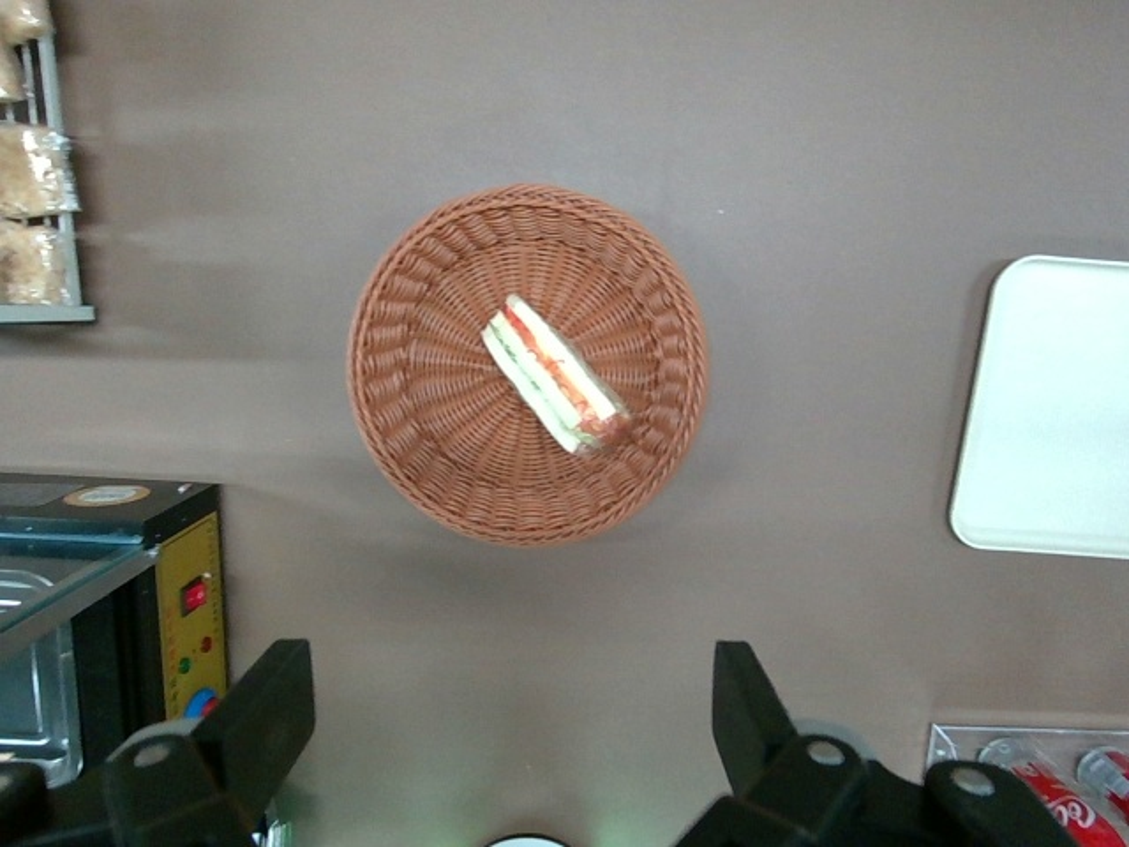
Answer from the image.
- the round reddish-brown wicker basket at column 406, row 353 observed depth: 59 cm
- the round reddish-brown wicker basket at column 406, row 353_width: 29 cm
